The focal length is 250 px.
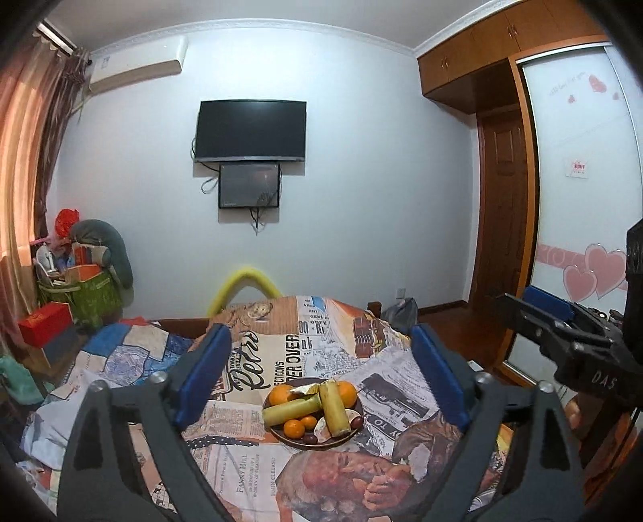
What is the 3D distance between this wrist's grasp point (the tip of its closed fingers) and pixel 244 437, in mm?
370

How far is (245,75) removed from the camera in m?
1.338

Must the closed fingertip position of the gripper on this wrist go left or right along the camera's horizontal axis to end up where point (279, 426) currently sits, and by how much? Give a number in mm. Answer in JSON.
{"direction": "left", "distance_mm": 77}

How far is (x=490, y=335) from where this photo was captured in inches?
67.71

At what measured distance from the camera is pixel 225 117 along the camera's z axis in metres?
1.315

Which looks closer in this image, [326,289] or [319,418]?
[319,418]

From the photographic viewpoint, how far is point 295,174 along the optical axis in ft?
5.245

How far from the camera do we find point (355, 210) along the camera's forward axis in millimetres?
1774

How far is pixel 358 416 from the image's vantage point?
389 mm

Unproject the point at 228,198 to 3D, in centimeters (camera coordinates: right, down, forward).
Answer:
(-58.6, -38.0, 143.2)

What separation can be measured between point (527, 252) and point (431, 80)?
5.236 feet

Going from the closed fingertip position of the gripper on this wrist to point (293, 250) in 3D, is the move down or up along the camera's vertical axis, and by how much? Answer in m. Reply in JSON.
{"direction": "up", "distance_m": 0.095}

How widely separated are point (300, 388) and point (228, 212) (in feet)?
4.519

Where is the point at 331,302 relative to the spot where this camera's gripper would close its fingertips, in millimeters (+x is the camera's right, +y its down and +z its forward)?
(36, 136, 822)

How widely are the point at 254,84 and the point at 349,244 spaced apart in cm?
137.8

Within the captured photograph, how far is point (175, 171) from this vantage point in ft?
4.457

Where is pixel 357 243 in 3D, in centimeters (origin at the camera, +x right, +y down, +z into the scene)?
(26.3, -11.3, 183.4)

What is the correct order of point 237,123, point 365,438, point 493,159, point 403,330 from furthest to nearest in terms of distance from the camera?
point 493,159, point 403,330, point 237,123, point 365,438

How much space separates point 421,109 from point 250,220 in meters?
1.714

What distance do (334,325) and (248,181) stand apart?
1.070m

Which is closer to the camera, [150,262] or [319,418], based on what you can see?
[319,418]

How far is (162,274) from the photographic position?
1.456 metres

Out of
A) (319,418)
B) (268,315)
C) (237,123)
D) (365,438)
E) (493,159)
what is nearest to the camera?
(365,438)

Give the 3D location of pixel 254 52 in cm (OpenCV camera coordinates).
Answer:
(-50.7, -152.9, 130.2)

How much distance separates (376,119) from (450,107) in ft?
3.072

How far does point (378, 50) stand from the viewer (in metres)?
1.533

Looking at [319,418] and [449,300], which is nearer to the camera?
[319,418]
